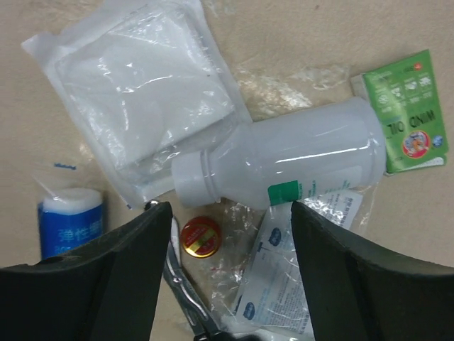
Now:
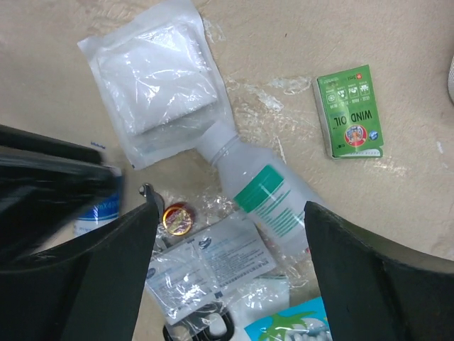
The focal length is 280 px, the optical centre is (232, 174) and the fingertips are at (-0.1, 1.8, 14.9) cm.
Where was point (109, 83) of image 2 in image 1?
[80, 100]
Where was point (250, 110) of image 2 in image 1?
[269, 111]
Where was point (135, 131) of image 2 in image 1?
[127, 163]
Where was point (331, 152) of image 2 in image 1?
[385, 167]
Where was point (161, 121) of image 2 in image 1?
[162, 146]
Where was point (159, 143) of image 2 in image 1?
[161, 172]
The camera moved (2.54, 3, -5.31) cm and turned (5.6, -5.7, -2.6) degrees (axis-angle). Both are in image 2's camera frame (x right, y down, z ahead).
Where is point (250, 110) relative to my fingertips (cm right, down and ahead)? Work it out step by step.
Match in image 1: (269, 111)
Lens distortion: small
Corrected for the turn = (269, 111) rotated by (-5.6, 5.7, 2.6) degrees = (299, 141)
Disparity in x = 299 - 250 = 49 px
Pixels from centre = 299 - 232 = 67 px
Depth = (focal length * move right - pixels from centre * move ahead) / disparity = (280 * 2.54 - 67 * (-5.31)) / 49 = (711.2 - (-355.77)) / 49 = 1066.97 / 49 = 21.8 cm
Right of the camera = (x - centre x) * depth / focal length = (250 - 232) * 21.8 / 280 = 1.4 cm
Down from the camera = (y - centre y) * depth / focal length = (110 - 174) * 21.8 / 280 = -5.0 cm
Offset = (right, down, depth) - fingertips = (1.4, -5.0, 21.8) - (-0.1, 1.8, 14.9) = (1.5, -6.8, 6.9) cm
Between the fingers? no
